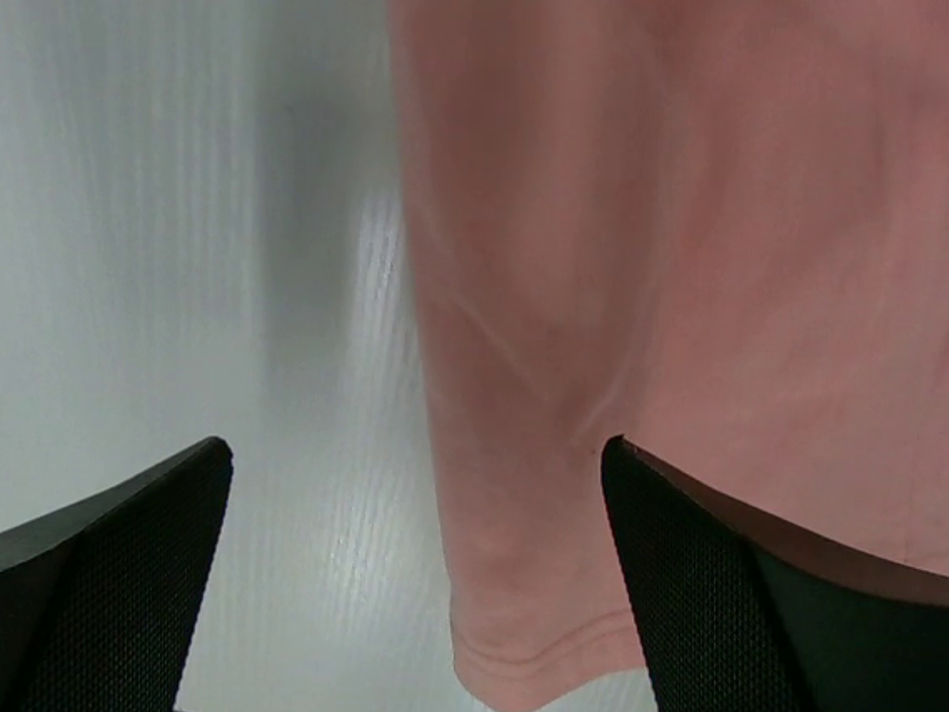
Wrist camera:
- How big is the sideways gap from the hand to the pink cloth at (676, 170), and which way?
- 6.1 cm right, approximately.
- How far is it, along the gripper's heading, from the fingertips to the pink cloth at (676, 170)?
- The pink cloth at (676, 170): 5.0 cm.
